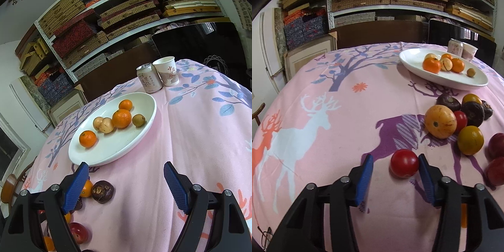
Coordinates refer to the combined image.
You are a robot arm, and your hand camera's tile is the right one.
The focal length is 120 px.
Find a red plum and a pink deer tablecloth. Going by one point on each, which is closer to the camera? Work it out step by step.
Red plum: at (404, 163), depth ≈ 10.8 cm
Pink deer tablecloth: at (319, 155), depth ≈ 12.9 cm
Depths: 10.8 < 12.9
Closer to the camera: red plum
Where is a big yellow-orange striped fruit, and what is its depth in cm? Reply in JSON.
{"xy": [441, 121], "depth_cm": 13.2}
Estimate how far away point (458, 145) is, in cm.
13.2
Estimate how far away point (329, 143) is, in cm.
14.3
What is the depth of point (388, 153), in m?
0.14
